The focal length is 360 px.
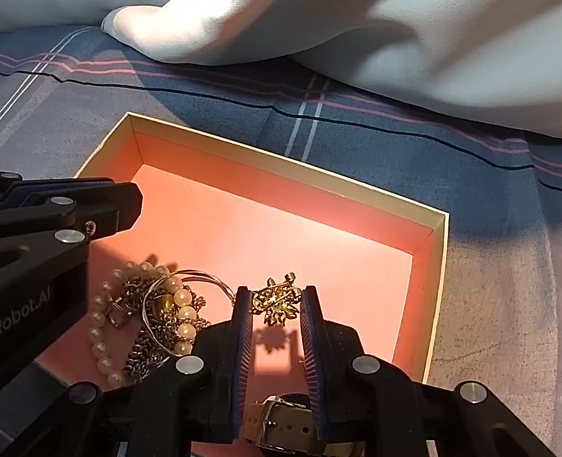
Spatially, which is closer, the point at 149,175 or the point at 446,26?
the point at 446,26

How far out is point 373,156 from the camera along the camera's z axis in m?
0.250

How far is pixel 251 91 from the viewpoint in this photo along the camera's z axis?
28.4cm

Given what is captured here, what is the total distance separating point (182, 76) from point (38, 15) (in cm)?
28.0

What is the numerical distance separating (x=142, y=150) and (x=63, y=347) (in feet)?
0.450

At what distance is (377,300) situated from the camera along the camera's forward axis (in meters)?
0.200

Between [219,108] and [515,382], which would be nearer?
[515,382]

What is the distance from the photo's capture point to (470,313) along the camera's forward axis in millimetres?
192

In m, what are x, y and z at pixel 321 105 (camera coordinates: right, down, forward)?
(0.034, -0.100, 0.278)

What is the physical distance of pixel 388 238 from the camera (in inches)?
8.33

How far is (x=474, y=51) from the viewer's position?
6.50 inches

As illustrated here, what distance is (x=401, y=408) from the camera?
62 mm

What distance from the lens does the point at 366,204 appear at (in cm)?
19.2

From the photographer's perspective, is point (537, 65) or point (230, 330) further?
point (537, 65)

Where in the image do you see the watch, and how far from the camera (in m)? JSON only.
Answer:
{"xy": [289, 426], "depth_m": 0.115}

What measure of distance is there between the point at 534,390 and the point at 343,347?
0.169 m

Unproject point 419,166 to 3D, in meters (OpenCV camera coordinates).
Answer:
(0.103, -0.045, 0.248)

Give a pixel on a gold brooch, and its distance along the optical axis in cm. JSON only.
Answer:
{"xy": [275, 300], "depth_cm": 12.5}

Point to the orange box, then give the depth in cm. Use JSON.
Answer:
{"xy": [440, 261], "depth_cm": 16.5}

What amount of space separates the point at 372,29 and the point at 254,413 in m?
0.211
